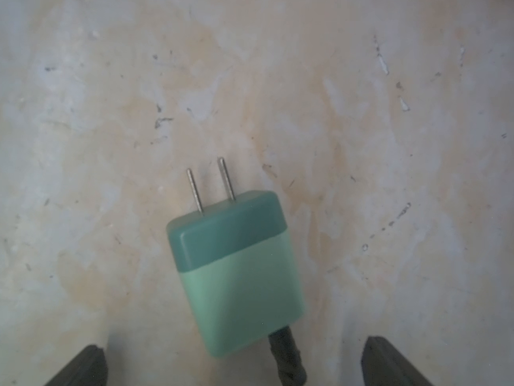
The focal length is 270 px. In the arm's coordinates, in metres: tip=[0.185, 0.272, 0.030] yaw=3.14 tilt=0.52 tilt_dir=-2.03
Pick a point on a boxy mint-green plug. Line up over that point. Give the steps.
Boxy mint-green plug: pixel (234, 270)
Spot straight below the gripper: (220, 325)
Gap right in the image ≈ -0.002 m
Gap up in the image ≈ 0.029 m
Image right, in the arm's axes = (cos(yaw), sin(yaw)) = (cos(3.14), sin(3.14)) = (-1.000, 0.002)
Image up, in the arm's axes = (-sin(yaw), cos(yaw)) = (-0.002, -1.000)
Move = gap right × image right + gap up × image up = -0.002 × (-1.000, 0.002) + 0.029 × (-0.002, -1.000) = (0.002, -0.029) m
Goal = tip + move = (0.185, 0.272) + (0.002, -0.029) = (0.187, 0.243) m
Distance to move = √(0.002² + (-0.029)²) = 0.029 m
Already lined up (within 0.02 m)? 0.029 ≥ 0.02, so no
